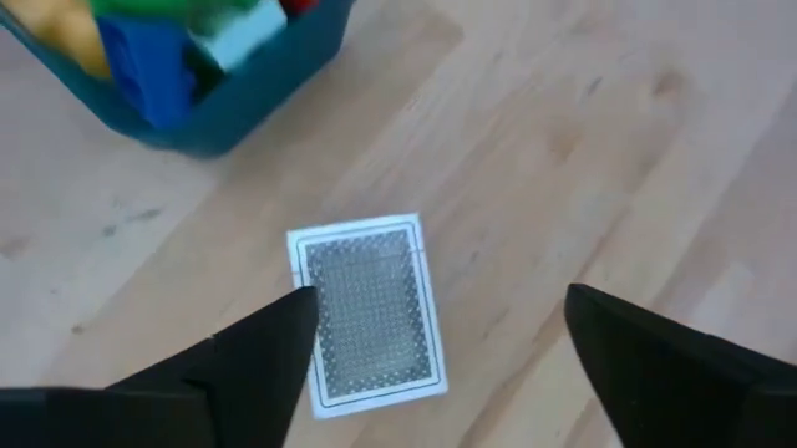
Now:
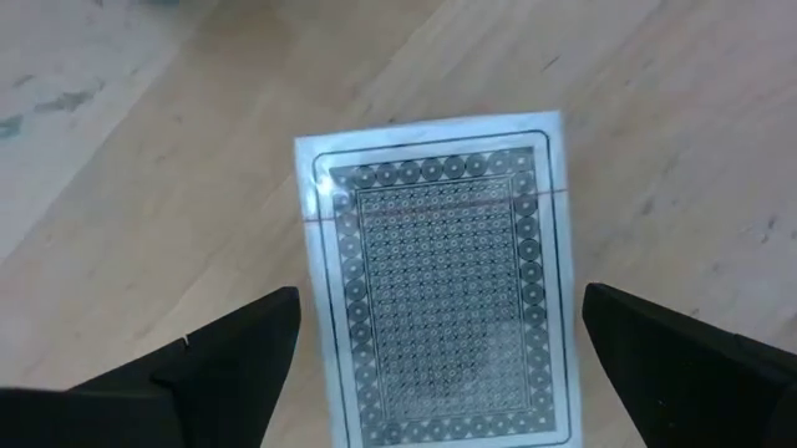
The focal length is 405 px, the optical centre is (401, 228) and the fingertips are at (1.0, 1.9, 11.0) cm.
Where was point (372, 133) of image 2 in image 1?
[326, 227]
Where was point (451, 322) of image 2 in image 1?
[372, 322]
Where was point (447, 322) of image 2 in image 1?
[370, 322]
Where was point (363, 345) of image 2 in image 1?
[326, 338]
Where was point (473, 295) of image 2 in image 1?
[383, 306]
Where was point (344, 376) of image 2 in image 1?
[316, 357]
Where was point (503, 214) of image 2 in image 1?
[395, 264]
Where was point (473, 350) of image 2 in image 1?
[385, 336]
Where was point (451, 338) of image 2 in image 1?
[374, 330]
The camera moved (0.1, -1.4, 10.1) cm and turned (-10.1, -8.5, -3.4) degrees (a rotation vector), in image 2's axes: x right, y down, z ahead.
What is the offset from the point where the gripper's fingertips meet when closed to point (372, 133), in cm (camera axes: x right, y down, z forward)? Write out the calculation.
Same point in image 1: (326, 227)
Lens distortion: small
With the camera's turn undone = (326, 227) rotated by (10.1, 8.5, 3.4) degrees = (389, 153)
Parallax in y = 153 - 133 = 20 px
Pixels from centre = 153 - 228 = -75 px
Depth = (focal length * move down - pixels from centre * move ahead) / parallax = (405 * (-1.4) - (-75) * 10.1) / 20 = (-567 - (-757.5)) / 20 = 190.5 / 20 = 9.5 cm
Right of the camera = (x - centre x) * depth / focal length = (372 - 401) * 9.5 / 405 = -0.7 cm
Down from the camera = (y - centre y) * depth / focal length = (133 - 228) * 9.5 / 405 = -2.2 cm
From the fingertips = (right, down, depth) - fingertips = (-0.7, -2.2, 9.5) - (1.0, 1.9, 11.0) = (-1.7, -4.1, -1.5) cm
Between the fingers? no
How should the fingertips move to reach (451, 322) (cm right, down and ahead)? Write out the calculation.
Same point in image 1: (372, 322)
Lens distortion: small
With the camera's turn undone = (372, 322) rotated by (10.1, 8.5, 3.4) degrees = (429, 249)
Parallax in y = 249 - 322 = -73 px
Pixels from centre = 249 - 228 = 21 px
Depth = (focal length * move down - pixels from centre * move ahead) / parallax = (405 * (-1.4) - 21 * 10.1) / (-73) = (-567 - 212.1) / (-73) = -779.1 / (-73) = 10.7 cm
Right of the camera = (x - centre x) * depth / focal length = (451 - 401) * 10.7 / 405 = 1.3 cm
Down from the camera = (y - centre y) * depth / focal length = (322 - 228) * 10.7 / 405 = 2.5 cm
From the fingertips = (right, down, depth) - fingertips = (1.3, 2.5, 10.7) - (1.0, 1.9, 11.0) = (0.3, 0.6, -0.3) cm
Between the fingers? yes
